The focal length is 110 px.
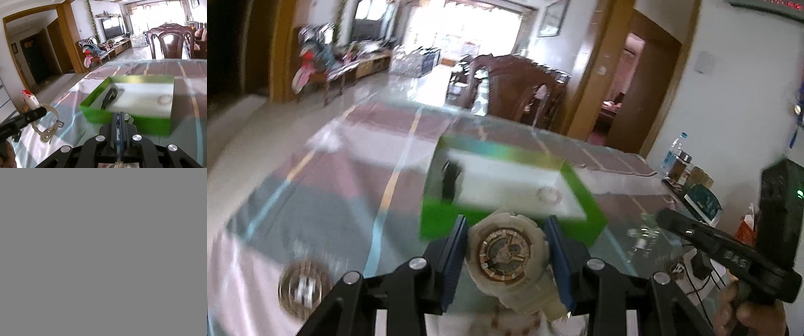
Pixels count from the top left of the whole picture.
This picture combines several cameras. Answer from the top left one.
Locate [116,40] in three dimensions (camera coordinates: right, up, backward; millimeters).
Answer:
(505, 1825, -4577)

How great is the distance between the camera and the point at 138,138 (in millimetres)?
74

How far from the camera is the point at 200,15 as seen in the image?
205.0cm

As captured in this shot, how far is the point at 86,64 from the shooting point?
335.5 cm

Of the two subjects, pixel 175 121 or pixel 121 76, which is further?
pixel 121 76

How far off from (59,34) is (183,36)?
3.686 meters

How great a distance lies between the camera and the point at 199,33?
6.473 feet

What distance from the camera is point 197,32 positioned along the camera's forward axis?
82.57 inches

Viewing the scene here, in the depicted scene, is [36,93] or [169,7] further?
[169,7]

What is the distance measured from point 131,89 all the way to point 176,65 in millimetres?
325

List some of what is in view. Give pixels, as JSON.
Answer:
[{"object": "pale bracelet", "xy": [164, 99]}, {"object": "chain", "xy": [118, 125]}]

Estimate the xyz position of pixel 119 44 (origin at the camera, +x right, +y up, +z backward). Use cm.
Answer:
(61.1, 155.6, -426.9)

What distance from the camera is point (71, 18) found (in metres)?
2.965

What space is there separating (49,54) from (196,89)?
4.697 m

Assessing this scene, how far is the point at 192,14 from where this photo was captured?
10.029 ft

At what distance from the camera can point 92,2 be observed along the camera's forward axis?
3.537 m

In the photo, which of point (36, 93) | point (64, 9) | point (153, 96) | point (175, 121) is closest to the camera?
point (175, 121)

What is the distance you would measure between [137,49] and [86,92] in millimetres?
4354
